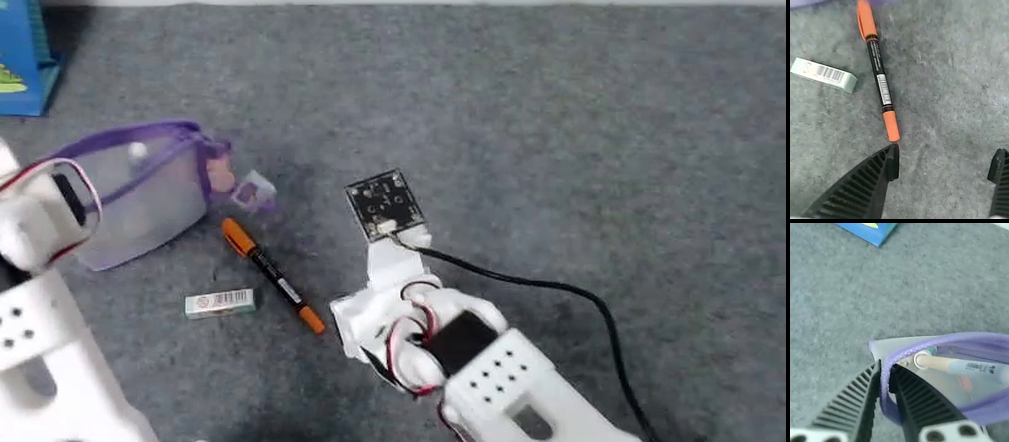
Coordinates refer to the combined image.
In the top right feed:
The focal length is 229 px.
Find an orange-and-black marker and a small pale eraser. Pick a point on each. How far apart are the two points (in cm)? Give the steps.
Orange-and-black marker: pixel (878, 78), depth ≈ 20.6 cm
Small pale eraser: pixel (824, 75), depth ≈ 20.7 cm
Difference across the image ≈ 4.9 cm
Depth difference = 20.7 - 20.6 = 0.1 cm
Total distance = sqrt(difference across the image^2 + depth difference^2) = sqrt(4.9^2 + 0.1^2) = 4.9 cm
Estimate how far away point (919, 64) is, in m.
0.212
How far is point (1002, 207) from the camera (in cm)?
8.5
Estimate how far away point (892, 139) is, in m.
0.195
